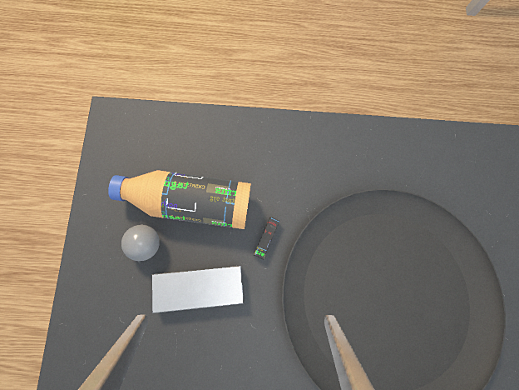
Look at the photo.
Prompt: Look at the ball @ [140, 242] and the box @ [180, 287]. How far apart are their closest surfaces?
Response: 2 cm

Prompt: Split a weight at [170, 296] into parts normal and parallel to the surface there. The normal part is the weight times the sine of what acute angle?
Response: 90°

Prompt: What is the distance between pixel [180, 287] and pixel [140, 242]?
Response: 7 cm

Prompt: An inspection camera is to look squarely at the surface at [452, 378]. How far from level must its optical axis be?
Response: 66°

